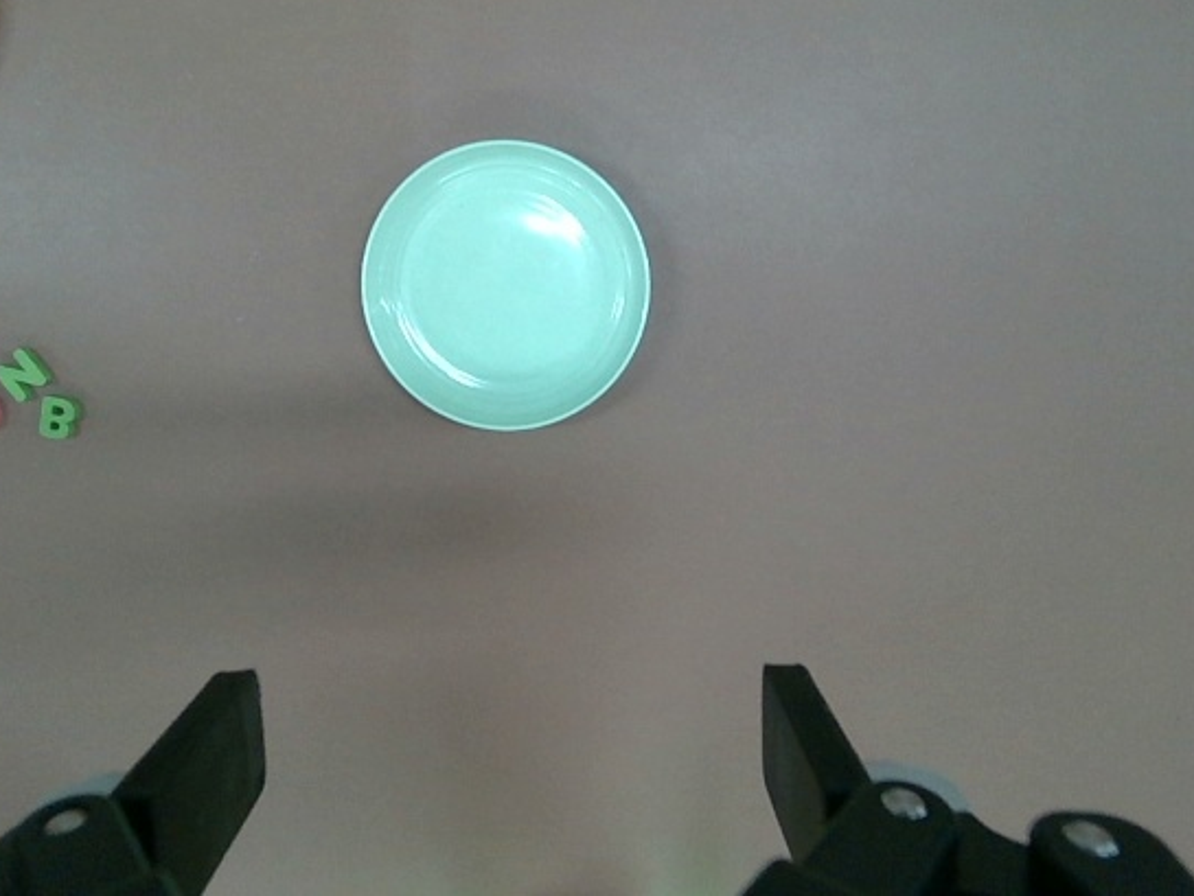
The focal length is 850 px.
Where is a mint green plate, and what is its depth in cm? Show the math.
Pixel: (507, 272)
Endpoints: (441, 155), (570, 414)
Apparent size = √((570 − 441)² + (414 − 155)²) = 289 px
Actual size ≈ 19.8 cm
Distance = focal length × actual size ÷ apparent size = 850 × 19.8 ÷ 289 = 58.2 cm
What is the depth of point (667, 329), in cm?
60.8
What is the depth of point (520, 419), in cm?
60.0
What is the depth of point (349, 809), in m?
0.669
